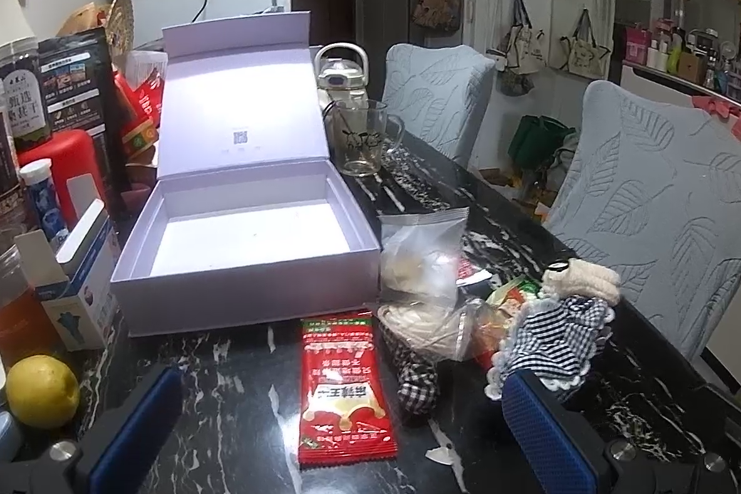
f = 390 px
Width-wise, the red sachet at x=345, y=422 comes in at 5.3 cm.
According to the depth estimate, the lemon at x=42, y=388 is 19.1 cm from the camera.
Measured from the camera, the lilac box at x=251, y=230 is 44.4 cm away.
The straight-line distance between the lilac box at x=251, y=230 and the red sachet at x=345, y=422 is 27.7 cm.
